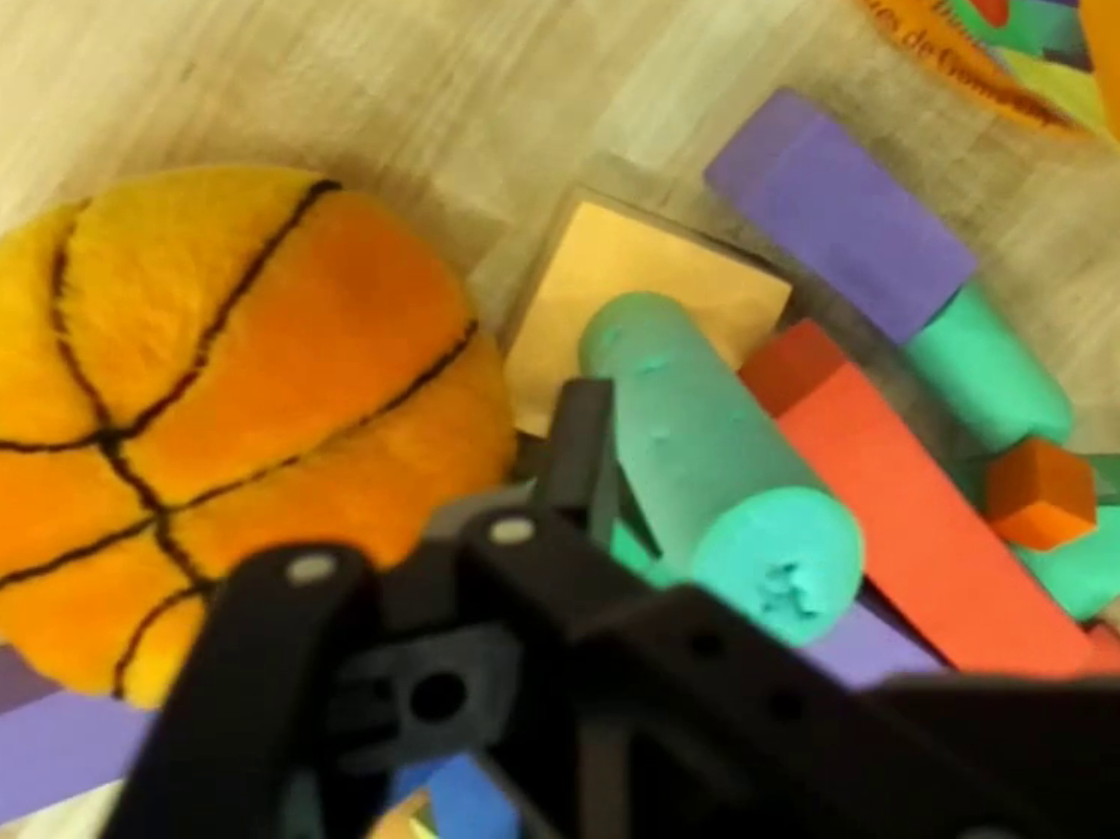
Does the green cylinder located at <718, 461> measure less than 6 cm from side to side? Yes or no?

yes

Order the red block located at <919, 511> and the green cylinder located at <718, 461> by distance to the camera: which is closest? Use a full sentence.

Between the green cylinder located at <718, 461> and the red block located at <919, 511>, the nearer to the camera turns out to be the green cylinder.

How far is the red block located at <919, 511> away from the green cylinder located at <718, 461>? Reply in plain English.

Straight-line distance, the red block located at <919, 511> to the green cylinder located at <718, 461>: 10.9 cm.

